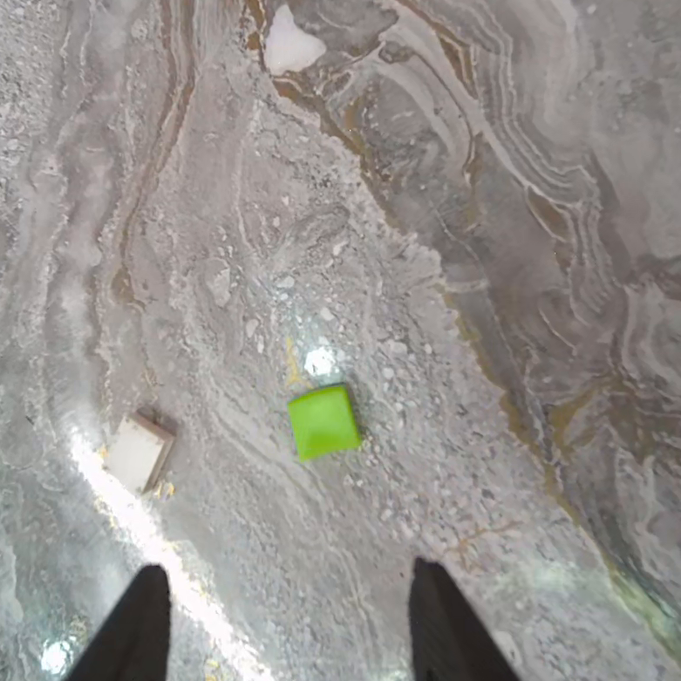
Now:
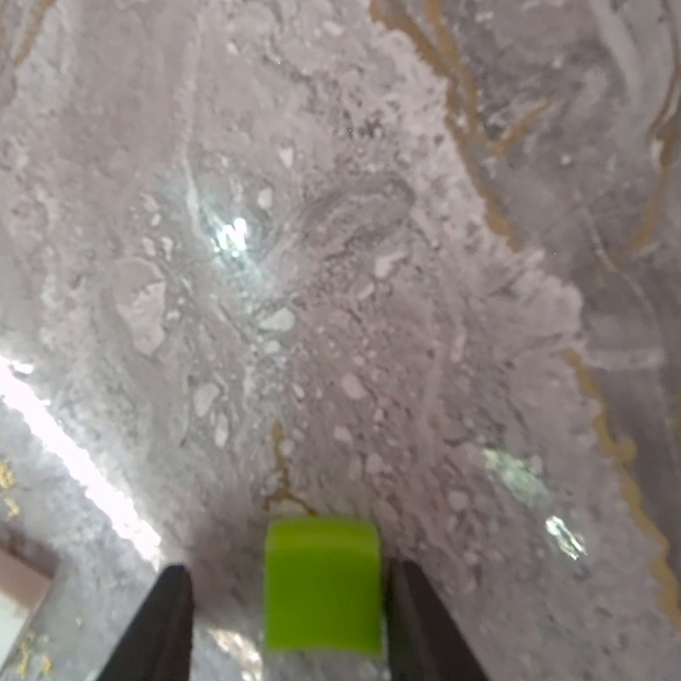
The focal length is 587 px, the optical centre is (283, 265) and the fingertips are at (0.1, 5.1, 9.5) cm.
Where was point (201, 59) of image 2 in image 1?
[243, 160]
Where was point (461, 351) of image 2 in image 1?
[381, 290]
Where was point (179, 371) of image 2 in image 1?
[237, 314]
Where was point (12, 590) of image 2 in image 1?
[155, 434]
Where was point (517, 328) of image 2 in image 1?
[408, 274]
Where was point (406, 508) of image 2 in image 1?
[360, 380]
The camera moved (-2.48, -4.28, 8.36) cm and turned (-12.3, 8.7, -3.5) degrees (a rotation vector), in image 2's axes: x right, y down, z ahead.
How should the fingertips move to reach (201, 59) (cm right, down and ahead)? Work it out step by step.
Same point in image 1: (243, 160)
Lens distortion: small
With the camera's turn undone = (243, 160) rotated by (12.3, -8.7, 3.5) degrees = (157, 13)
Parallax in y = 13 - 59 = -46 px
Pixels from centre = 13 - 265 = -252 px
Depth = (focal length * move down - pixels from centre * move ahead) / parallax = (587 * (-4.28) - (-252) * 8.36) / (-46) = (-2512.36 - (-2106.72)) / (-46) = -405.64 / (-46) = 8.8 cm
Right of the camera: about -1.2 cm
Down from the camera: about -2.8 cm
From the fingertips = (right, down, depth) - fingertips = (-1.2, -2.8, 8.8) - (0.1, 5.1, 9.5) = (-1.3, -7.9, -0.7) cm
Between the fingers? no
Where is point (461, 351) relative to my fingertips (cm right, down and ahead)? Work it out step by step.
Same point in image 1: (381, 290)
Lens distortion: small
With the camera's turn undone = (381, 290) rotated by (12.3, -8.7, 3.5) degrees = (294, 167)
Parallax in y = 167 - 351 = -184 px
Pixels from centre = 167 - 265 = -98 px
Depth = (focal length * move down - pixels from centre * move ahead) / parallax = (587 * (-4.28) - (-98) * 8.36) / (-184) = (-2512.36 - (-819.28)) / (-184) = -1693.08 / (-184) = 9.2 cm
Right of the camera = (x - centre x) * depth / focal length = (461 - 283) * 9.2 / 587 = 2.8 cm
Down from the camera = (y - centre y) * depth / focal length = (351 - 265) * 9.2 / 587 = 1.3 cm
From the fingertips = (right, down, depth) - fingertips = (2.8, 1.3, 9.2) - (0.1, 5.1, 9.5) = (2.7, -3.8, -0.3) cm
Between the fingers? no
